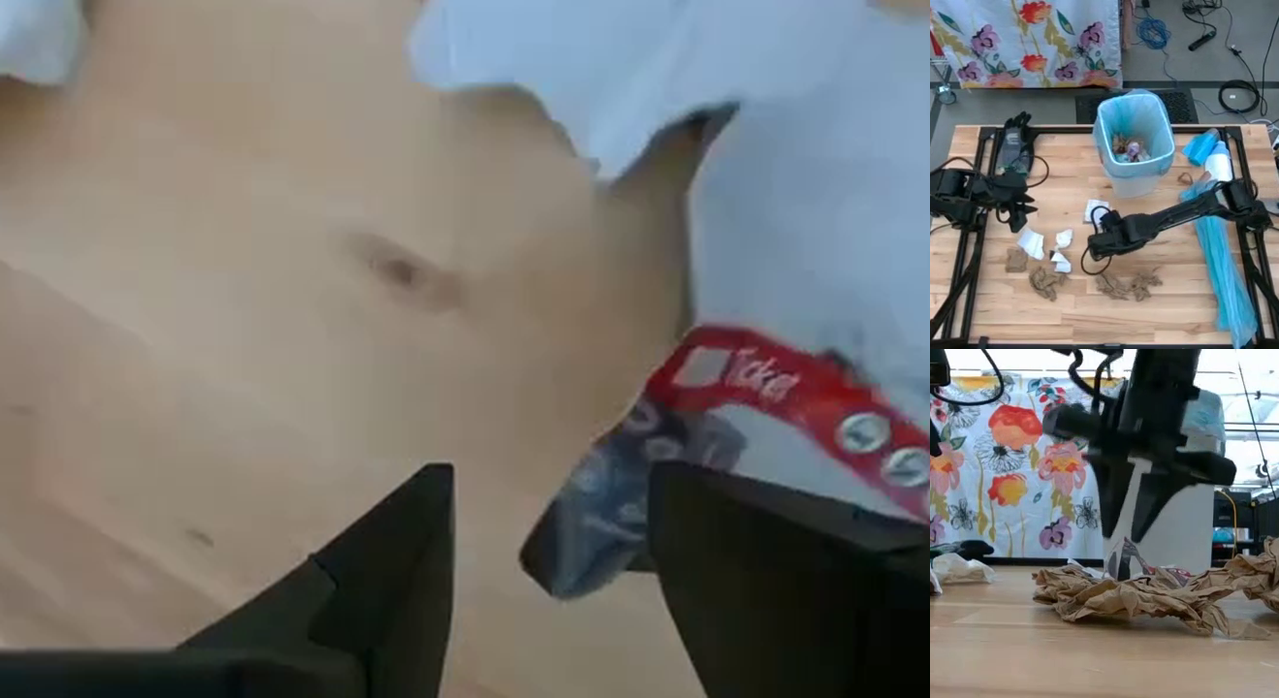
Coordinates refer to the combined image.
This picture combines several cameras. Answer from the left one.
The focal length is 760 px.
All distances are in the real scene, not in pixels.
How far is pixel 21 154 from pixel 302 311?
7.3 centimetres

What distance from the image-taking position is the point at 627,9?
0.440ft

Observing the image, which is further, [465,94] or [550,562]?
[465,94]

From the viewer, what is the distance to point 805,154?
136 mm

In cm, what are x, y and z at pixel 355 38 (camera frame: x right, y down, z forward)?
(-2.3, -6.4, 15.8)

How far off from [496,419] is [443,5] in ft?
0.260

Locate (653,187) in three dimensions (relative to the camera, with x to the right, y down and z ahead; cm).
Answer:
(3.8, -3.2, 15.1)

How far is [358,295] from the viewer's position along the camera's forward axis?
0.160 m

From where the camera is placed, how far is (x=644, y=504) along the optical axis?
0.119 metres

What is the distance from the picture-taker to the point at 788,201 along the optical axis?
0.443ft

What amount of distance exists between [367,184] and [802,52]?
8.5cm

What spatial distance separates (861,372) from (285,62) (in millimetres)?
129

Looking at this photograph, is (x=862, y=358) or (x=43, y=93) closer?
(x=862, y=358)

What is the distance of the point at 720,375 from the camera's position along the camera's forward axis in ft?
0.371

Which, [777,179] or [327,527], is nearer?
[777,179]

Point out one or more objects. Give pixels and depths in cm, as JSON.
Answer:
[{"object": "small crushed red-and-white wrapper", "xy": [758, 440], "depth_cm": 13.4}]

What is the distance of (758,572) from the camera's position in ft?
0.241

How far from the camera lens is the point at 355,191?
159 millimetres
